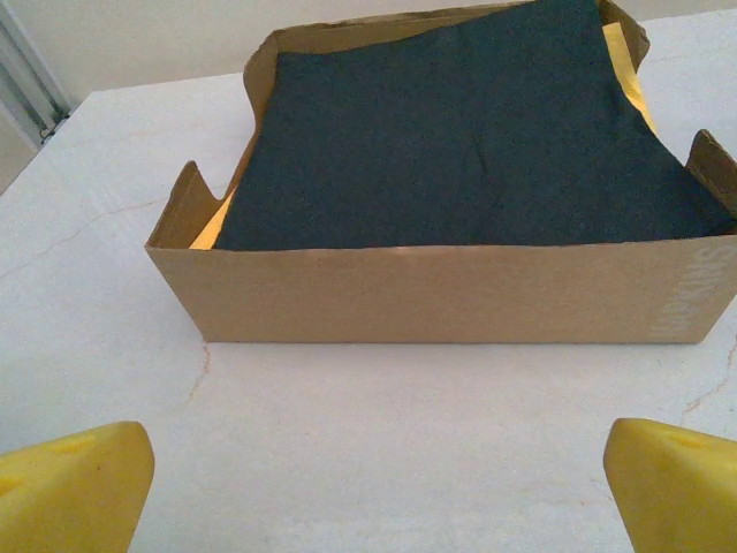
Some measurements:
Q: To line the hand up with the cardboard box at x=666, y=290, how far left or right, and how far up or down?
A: 3.8 inches to the right, 0.1 inches up
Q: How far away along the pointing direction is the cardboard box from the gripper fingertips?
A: around 2.5 inches
